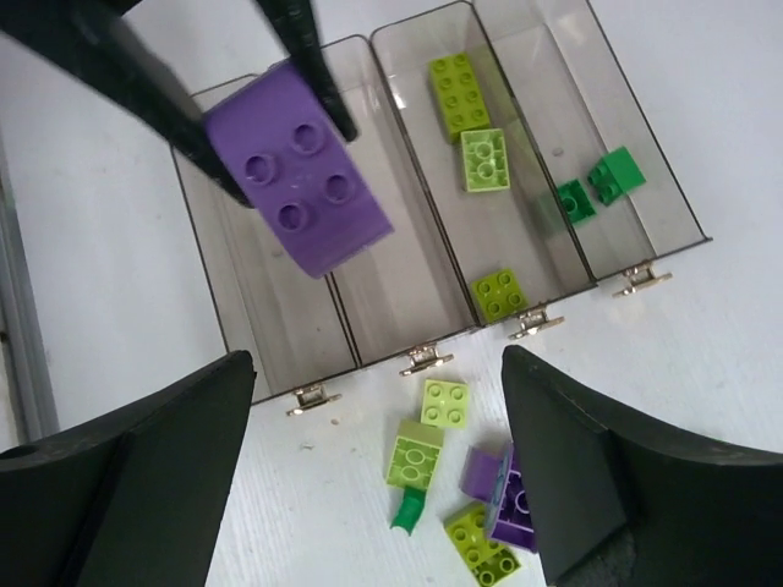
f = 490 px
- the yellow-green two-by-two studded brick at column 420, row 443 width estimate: 1.2 in
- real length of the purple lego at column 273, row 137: 2.3 in
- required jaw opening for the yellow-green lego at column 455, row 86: 1.3 in
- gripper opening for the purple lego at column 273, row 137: 1.2 in
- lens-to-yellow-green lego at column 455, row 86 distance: 14.6 in
